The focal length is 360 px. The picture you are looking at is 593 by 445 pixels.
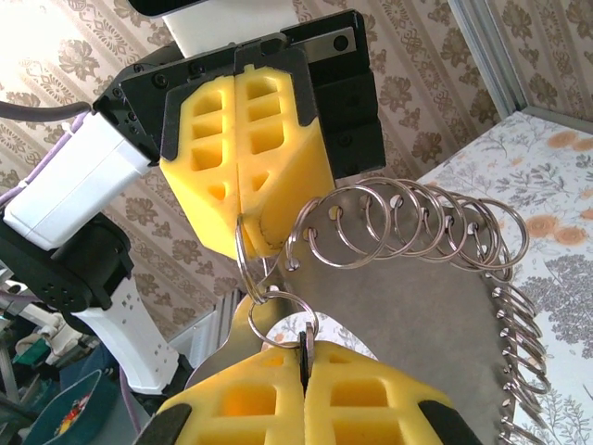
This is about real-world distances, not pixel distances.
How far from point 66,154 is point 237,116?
0.25 m

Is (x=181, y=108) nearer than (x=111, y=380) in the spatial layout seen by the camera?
Yes

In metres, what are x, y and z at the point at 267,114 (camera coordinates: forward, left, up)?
(0.115, 0.010, 0.034)

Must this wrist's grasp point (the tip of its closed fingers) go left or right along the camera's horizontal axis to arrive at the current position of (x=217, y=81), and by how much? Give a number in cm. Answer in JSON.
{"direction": "left", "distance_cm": 3.0}

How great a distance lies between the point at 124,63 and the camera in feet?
2.11

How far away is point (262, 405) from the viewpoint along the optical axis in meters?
0.07

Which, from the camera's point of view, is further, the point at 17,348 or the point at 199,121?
the point at 17,348

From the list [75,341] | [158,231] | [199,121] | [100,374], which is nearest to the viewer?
[199,121]

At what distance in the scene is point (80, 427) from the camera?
777 millimetres

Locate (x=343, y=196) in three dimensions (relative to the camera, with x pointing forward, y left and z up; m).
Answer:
(0.120, -0.015, 0.009)

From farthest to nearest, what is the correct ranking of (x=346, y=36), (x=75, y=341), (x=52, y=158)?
(x=75, y=341) → (x=52, y=158) → (x=346, y=36)

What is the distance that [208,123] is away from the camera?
4.54 inches

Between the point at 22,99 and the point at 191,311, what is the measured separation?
56.8 centimetres

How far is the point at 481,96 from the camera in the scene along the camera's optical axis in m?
0.73

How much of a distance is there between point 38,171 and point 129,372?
30.0 cm

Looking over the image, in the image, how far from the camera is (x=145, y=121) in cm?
15.4

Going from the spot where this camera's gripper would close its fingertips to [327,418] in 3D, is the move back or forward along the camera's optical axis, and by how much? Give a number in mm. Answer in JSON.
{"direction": "back", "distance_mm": 34}

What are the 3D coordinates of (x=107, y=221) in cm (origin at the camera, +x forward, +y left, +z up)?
(40.8, 21.8, 0.1)

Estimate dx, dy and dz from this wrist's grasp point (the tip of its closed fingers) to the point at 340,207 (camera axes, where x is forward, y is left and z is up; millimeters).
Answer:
(27, -12, 41)

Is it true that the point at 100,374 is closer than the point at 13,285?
No

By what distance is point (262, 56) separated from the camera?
0.426ft

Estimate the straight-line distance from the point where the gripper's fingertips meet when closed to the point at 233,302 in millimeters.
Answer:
796

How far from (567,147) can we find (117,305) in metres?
0.67

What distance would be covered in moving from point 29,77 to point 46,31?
8.8 cm

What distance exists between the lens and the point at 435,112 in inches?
29.08

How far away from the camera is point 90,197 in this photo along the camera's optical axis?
0.31m

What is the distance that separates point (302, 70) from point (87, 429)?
95.9 cm
